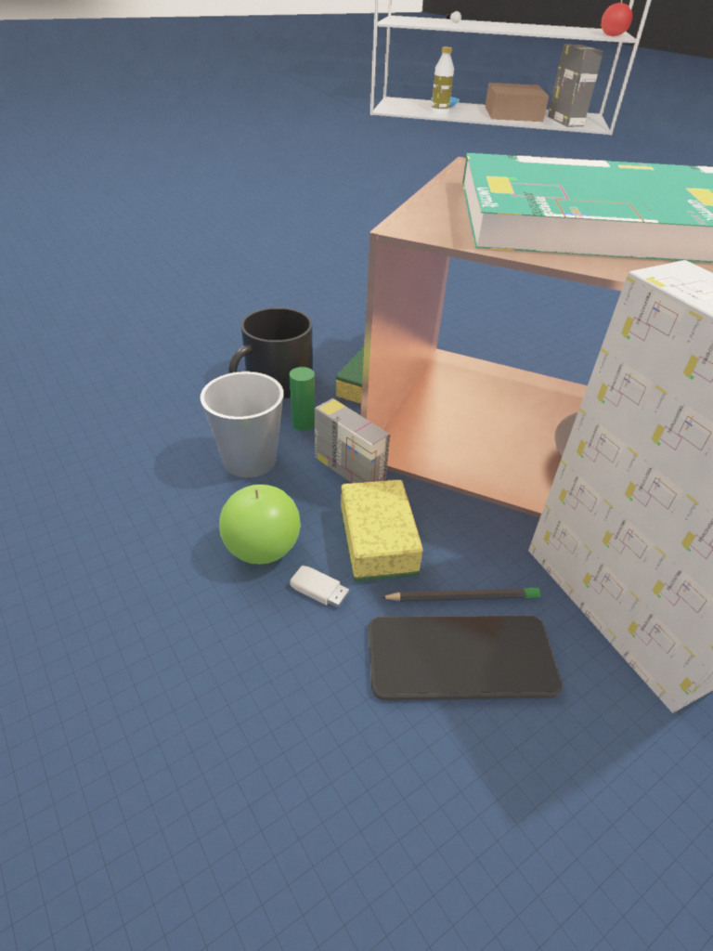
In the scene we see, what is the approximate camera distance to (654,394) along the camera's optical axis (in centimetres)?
38.7

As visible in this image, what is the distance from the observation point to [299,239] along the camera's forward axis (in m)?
1.132

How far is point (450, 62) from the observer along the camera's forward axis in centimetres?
188.5

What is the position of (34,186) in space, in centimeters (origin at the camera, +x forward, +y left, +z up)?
(130.6, 71.8, 64.5)

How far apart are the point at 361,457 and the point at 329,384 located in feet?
0.674

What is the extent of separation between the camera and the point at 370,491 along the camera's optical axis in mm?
568

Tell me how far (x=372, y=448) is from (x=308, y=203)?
0.918 m

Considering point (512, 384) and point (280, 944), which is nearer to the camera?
point (280, 944)

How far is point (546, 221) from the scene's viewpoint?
454 millimetres

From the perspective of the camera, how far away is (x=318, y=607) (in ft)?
1.679

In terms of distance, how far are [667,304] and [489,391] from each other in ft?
1.303

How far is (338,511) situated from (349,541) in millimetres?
62

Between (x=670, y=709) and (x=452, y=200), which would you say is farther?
(x=452, y=200)

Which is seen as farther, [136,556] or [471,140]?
[471,140]

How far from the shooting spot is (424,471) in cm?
63.8

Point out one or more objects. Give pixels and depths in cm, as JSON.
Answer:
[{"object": "mug", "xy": [275, 352], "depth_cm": 69.4}, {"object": "cylinder", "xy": [303, 398], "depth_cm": 66.3}]

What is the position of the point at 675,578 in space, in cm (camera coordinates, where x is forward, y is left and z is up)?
(41.3, -22.5, -7.2)

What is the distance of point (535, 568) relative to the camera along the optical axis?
552 millimetres
